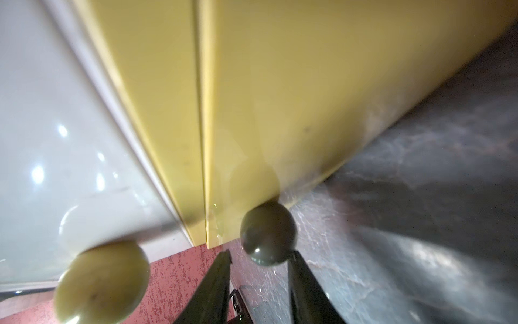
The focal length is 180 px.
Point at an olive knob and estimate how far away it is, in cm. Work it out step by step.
Pixel: (268, 227)
Edges: (243, 247), (294, 222)
Size in the image = √((294 - 243)² + (247 - 222)²) = 57 px
Physical size ≈ 2.7 cm
Depth = focal length · physical size / size in the image = 180 · 2.7 / 57 = 8.5 cm
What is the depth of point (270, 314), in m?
0.257
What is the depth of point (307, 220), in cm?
12.5
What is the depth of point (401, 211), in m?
0.067
